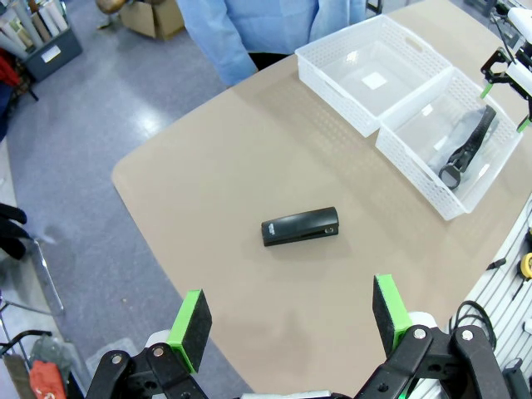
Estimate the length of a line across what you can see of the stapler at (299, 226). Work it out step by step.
Actual span ≈ 11.2 cm
Endpoints: (262, 233), (337, 220)
Apparent span = √((337 - 262)² + (233 - 220)²) = 76 px
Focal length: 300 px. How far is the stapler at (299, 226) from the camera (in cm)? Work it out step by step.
Distance from the camera = focal length · actual span / apparent span = 300 · 11.2 / 76 = 44.2 cm
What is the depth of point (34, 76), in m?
1.91
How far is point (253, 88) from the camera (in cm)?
59.1
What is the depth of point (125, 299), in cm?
131.4
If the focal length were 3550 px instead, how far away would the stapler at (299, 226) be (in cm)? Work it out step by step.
Distance from the camera = focal length · actual span / apparent span = 3550 · 11.2 / 76 = 523.2 cm
